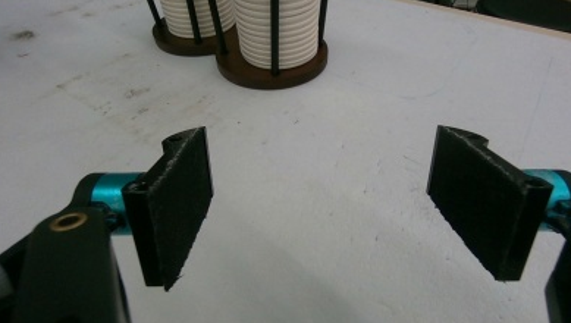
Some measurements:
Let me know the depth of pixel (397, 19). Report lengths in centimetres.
37.0 cm
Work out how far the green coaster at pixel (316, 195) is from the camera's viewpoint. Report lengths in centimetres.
can't see any green coaster
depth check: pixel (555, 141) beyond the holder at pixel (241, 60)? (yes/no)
no
